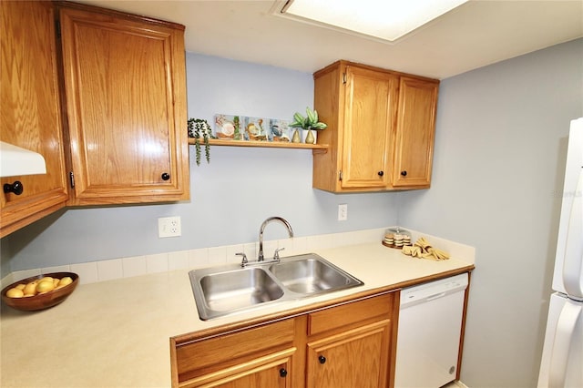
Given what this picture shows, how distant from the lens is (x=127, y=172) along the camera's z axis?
3.98 feet

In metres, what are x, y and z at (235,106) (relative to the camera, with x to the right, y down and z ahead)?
(-0.35, -0.55, 1.67)

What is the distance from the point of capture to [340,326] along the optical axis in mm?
1404

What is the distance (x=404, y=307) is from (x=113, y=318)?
4.84ft

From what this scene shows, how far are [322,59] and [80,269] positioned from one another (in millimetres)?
1779

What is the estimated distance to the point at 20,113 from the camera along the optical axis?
795 millimetres

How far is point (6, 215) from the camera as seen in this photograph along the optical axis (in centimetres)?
68

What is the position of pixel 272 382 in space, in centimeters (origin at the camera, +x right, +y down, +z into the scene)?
(-9, 89, 127)

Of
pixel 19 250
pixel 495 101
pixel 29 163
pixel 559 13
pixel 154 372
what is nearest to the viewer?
pixel 29 163

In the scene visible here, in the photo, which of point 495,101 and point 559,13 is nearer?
point 559,13

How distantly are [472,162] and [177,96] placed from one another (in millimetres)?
1819

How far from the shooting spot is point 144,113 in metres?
1.21

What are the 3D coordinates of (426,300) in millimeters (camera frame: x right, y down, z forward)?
(817, 641, 1623)

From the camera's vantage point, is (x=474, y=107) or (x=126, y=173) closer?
(x=126, y=173)

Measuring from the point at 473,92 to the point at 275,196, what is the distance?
146 cm

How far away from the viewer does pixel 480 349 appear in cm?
175

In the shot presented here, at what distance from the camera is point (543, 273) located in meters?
1.45

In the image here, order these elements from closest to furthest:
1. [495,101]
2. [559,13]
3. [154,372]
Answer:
1. [154,372]
2. [559,13]
3. [495,101]

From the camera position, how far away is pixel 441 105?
1951mm

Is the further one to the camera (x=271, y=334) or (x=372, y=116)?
(x=372, y=116)

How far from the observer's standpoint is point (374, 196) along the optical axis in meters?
2.23

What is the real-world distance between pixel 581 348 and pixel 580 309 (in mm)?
145

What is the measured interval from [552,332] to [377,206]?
4.21 feet
